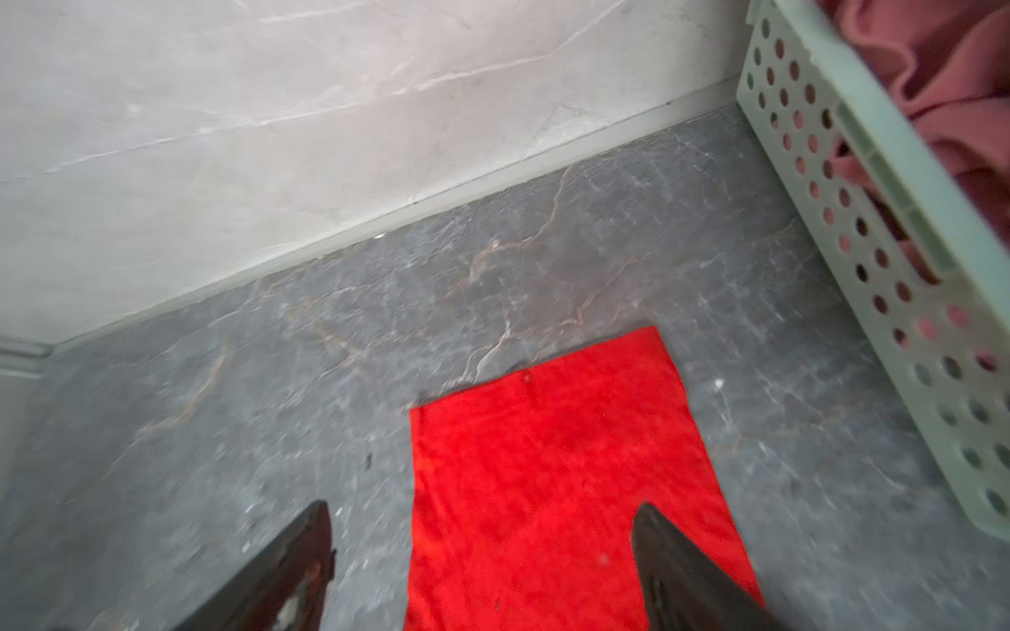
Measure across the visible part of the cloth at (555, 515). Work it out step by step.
True span ≈ 18.0 cm
Edge pixels: (410, 565), (709, 462)
Span in pixels = √((709 - 410)² + (565 - 462)²) = 316 px
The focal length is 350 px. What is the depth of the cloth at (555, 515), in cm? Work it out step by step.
Depth = focal length · true span / span in pixels = 350 · 18.0 / 316 = 19.9 cm
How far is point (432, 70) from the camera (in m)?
0.223
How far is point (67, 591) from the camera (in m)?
0.321
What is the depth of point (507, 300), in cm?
24.6
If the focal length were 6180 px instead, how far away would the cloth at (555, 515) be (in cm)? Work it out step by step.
Depth = focal length · true span / span in pixels = 6180 · 18.0 / 316 = 352.0 cm
